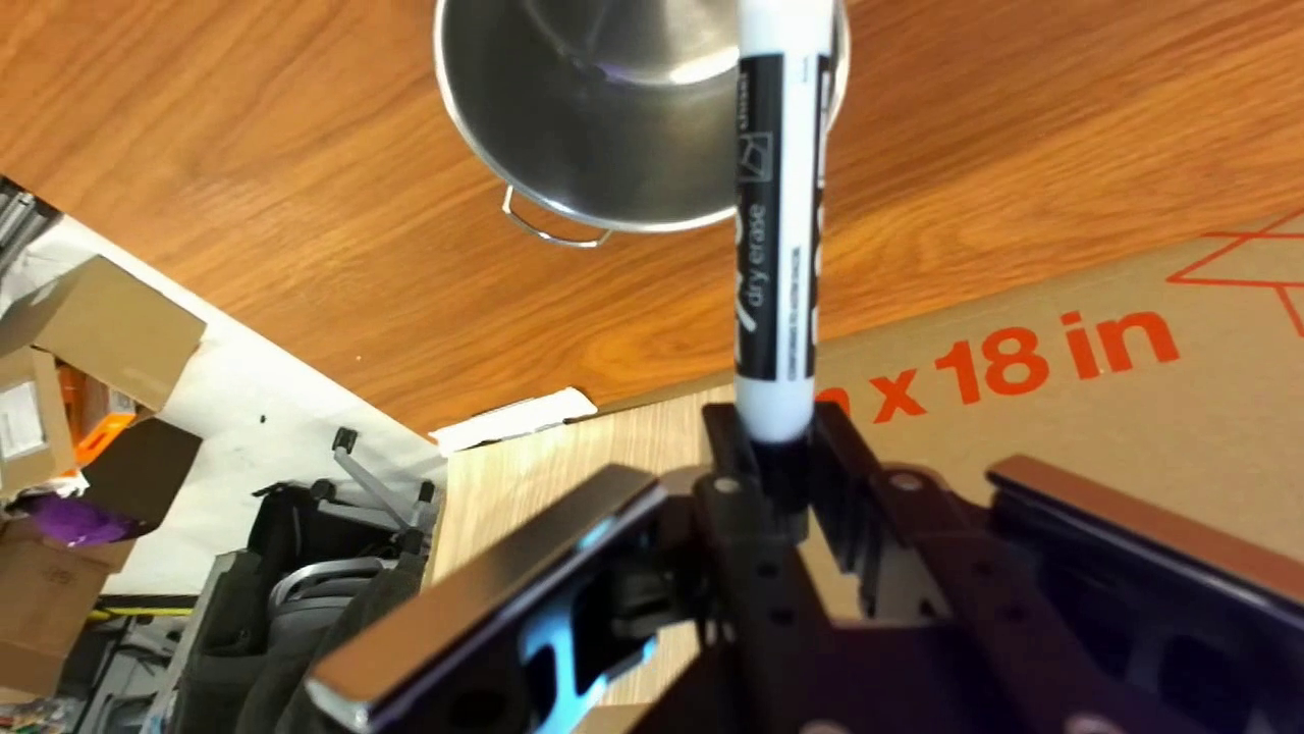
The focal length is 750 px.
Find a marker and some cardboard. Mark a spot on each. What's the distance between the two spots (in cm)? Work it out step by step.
Marker: at (785, 390), depth ≈ 15.7 cm
Cardboard: at (97, 319), depth ≈ 123.0 cm
Gap across the image ≈ 94.2 cm
Depth gap = 123.0 - 15.7 = 107.3 cm
Total distance = √(gap across the image² + depth gap²) = √(94.2² + 107.3²) = 142.8 cm
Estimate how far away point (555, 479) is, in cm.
41.8
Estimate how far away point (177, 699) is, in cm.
166.5
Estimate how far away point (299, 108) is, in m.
0.273
